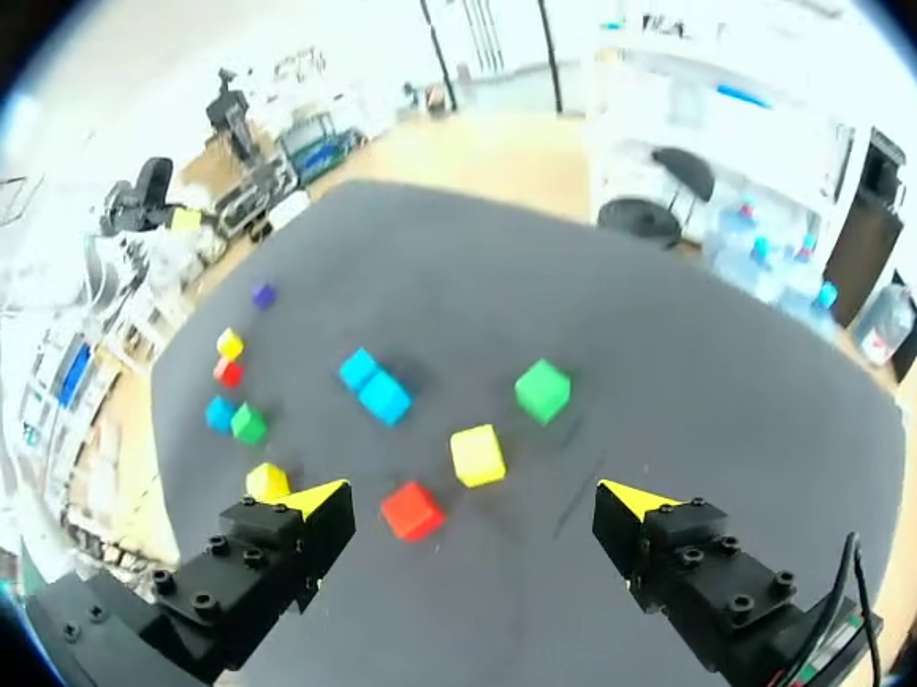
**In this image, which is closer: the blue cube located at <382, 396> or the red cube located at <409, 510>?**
The red cube is closest.

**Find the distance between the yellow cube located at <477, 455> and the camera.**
Depth: 23.0 centimetres.

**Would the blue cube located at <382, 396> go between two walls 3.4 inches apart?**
yes

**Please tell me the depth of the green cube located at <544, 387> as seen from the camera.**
The camera is 25.1 centimetres from the green cube located at <544, 387>.

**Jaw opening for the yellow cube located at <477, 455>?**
Maybe 3.4 centimetres.

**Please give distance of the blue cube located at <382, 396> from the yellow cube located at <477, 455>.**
I'd say 10.1 centimetres.

